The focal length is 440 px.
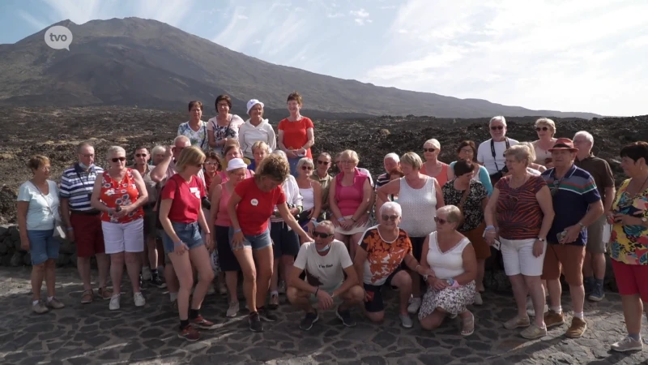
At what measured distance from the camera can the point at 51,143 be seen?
24.0 meters

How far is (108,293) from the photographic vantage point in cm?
537

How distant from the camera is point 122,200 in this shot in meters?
4.86

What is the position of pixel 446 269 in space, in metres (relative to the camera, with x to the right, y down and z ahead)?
(1.22, 0.87, 4.34)

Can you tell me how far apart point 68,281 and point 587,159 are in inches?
269

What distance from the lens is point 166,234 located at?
4.19m

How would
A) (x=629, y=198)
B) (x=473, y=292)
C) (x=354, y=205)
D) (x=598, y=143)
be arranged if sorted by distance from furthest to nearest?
(x=598, y=143) → (x=354, y=205) → (x=473, y=292) → (x=629, y=198)

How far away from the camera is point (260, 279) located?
14.9ft

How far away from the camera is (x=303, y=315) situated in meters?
4.75

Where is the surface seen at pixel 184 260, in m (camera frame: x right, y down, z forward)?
(-1.32, 0.74, 4.12)

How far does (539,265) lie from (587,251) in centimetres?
133

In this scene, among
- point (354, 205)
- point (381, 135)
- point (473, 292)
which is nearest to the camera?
point (473, 292)

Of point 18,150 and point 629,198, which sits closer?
point 629,198

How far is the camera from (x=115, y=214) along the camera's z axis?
480 cm

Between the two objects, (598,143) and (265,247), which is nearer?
(265,247)

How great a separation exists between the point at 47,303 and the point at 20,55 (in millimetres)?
94277

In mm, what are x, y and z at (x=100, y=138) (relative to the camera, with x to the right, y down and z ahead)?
(-13785, -2727, 27000)

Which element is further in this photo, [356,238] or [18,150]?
[18,150]

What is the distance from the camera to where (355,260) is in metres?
4.51

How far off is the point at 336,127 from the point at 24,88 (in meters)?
53.7

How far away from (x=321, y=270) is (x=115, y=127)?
1244 inches

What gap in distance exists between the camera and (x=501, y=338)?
4.14 metres

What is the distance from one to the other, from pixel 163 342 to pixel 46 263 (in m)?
1.97
